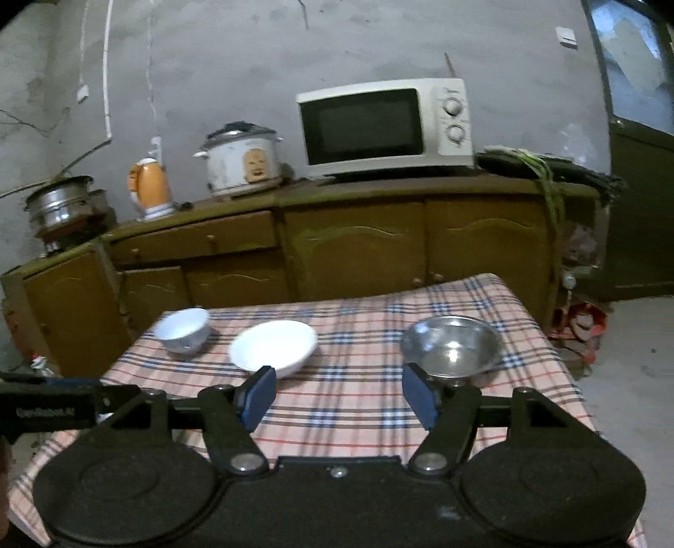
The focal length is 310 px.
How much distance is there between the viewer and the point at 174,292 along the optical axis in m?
1.005

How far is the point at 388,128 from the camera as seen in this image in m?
0.752

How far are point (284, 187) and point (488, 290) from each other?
761 mm

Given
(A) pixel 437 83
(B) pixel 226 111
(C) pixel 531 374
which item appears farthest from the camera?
(B) pixel 226 111

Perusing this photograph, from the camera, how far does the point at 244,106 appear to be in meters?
1.154

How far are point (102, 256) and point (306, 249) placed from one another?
0.875 metres

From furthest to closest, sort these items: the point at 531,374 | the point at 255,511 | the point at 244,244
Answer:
the point at 244,244 > the point at 531,374 > the point at 255,511

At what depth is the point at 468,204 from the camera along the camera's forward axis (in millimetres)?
729

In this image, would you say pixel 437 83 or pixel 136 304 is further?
pixel 136 304

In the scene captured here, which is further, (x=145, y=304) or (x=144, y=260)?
(x=145, y=304)

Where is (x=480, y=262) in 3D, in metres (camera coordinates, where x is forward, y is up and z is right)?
(0.783, 0.088, 0.383)

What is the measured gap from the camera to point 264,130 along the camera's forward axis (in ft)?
3.133

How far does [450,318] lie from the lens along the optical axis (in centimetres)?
54.3

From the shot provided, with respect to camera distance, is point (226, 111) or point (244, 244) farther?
point (226, 111)

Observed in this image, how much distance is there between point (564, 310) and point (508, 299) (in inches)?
20.61

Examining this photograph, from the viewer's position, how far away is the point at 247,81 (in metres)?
1.098

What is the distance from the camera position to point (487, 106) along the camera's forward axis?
0.988 meters

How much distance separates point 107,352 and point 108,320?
0.150m

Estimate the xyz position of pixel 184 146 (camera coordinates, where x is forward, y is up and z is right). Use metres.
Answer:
(1.269, 0.720, -0.746)

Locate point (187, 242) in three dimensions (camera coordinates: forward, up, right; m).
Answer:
(0.899, 0.167, -0.474)

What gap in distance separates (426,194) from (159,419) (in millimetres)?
779

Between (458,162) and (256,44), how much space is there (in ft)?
3.398

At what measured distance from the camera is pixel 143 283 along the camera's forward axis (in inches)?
40.22
